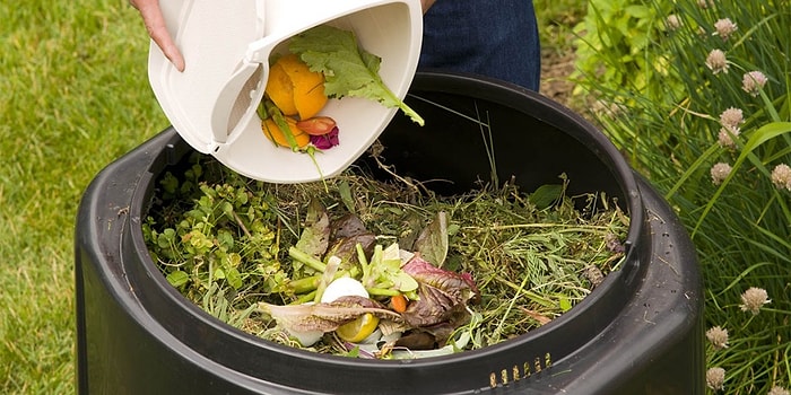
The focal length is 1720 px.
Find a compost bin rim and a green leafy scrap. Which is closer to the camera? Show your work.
Compost bin rim: at (428, 361), depth ≈ 153.0 cm
Green leafy scrap: at (346, 67), depth ≈ 175.4 cm
Comparison: 153.0 < 175.4
Answer: compost bin rim
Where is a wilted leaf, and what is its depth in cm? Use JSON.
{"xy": [324, 314], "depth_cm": 166.7}
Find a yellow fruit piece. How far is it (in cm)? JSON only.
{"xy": [296, 87], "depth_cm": 176.2}
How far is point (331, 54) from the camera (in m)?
1.743
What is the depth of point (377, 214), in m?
1.963
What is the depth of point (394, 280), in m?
1.733
